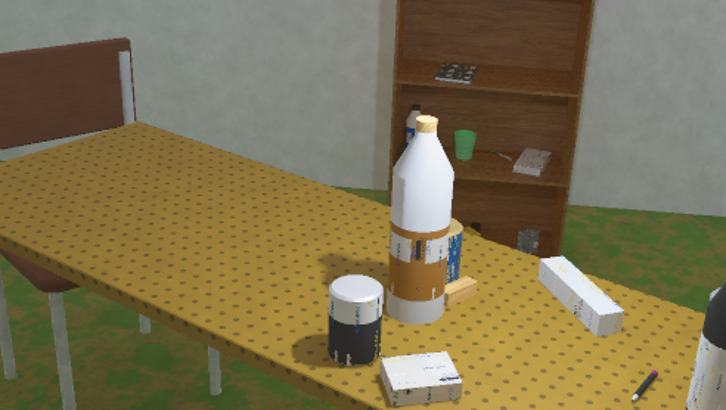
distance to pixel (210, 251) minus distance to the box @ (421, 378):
38 centimeters
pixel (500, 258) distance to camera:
166 centimeters
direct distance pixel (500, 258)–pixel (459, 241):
18 centimeters
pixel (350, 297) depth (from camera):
131 centimeters
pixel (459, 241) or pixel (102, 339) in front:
pixel (459, 241)
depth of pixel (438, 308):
146 centimeters
